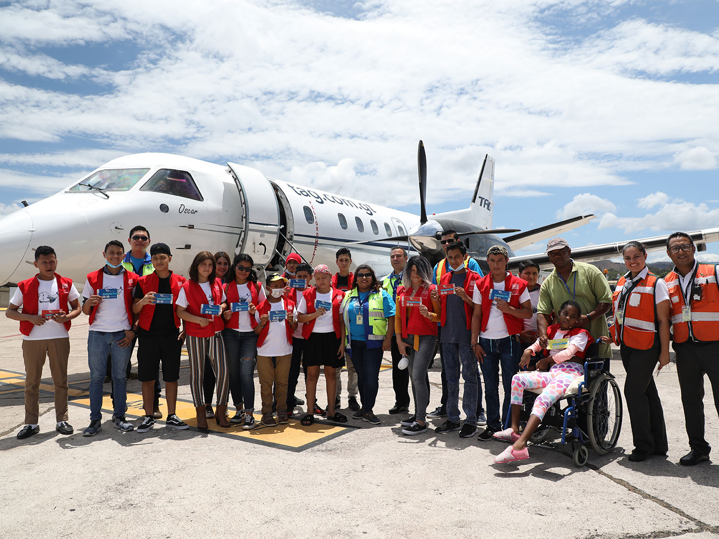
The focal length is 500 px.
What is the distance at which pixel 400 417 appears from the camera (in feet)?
19.2

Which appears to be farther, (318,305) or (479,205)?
(479,205)

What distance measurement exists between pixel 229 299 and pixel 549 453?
140 inches

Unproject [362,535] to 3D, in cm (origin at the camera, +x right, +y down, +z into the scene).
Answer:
(2, 156, 291)

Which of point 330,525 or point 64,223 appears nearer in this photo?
point 330,525

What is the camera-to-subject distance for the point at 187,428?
5.28 meters

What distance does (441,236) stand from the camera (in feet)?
31.1

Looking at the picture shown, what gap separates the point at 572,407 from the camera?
4.10 meters

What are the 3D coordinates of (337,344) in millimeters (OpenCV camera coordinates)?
(-248, 866, 5703)

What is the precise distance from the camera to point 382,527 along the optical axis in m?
3.01

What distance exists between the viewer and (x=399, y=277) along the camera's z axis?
6357 mm

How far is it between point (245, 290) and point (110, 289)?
1383mm

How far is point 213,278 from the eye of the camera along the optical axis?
5.45m

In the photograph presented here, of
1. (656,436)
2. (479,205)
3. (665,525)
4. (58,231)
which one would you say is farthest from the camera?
(479,205)

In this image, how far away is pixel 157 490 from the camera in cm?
360

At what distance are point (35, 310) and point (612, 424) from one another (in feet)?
19.2

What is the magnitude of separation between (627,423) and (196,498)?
4508mm

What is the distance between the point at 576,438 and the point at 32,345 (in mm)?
5297

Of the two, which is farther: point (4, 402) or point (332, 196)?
point (332, 196)

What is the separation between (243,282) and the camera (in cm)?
558

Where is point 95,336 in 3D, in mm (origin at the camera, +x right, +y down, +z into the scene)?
(-2750, 696, 5205)

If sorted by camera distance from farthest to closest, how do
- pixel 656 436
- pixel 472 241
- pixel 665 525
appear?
pixel 472 241, pixel 656 436, pixel 665 525

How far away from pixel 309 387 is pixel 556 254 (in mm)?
2963
